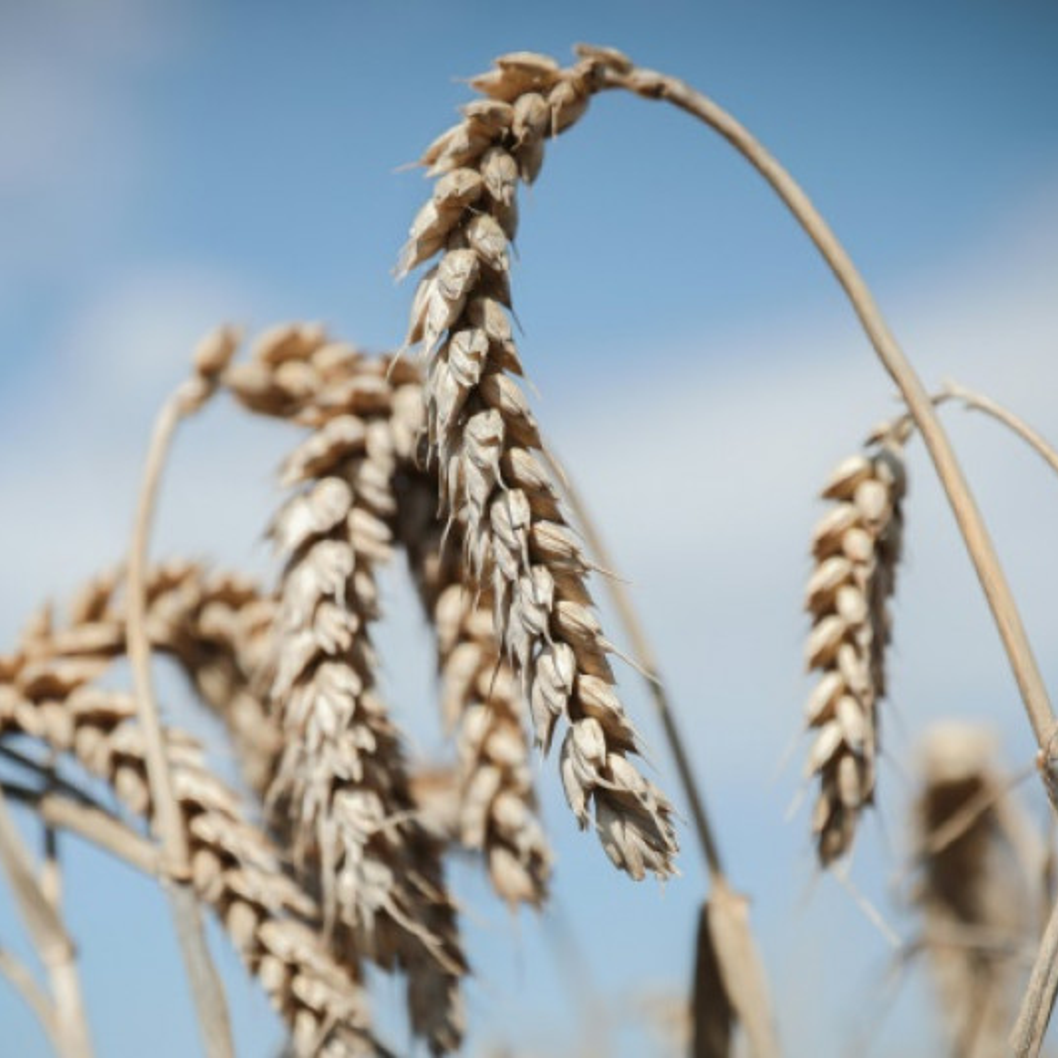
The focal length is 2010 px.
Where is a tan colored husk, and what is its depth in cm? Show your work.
Position in the image: (511, 447)
Edges: (475, 78), (624, 870)
Apparent size = √((624 - 475)² + (870 - 78)²) = 806 px
True size ≈ 8.5 cm
Depth = focal length × true size / apparent size = 2010 × 8.5 / 806 = 21.2 cm
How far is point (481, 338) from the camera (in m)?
0.215
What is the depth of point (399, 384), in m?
0.306
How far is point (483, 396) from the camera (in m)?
0.216
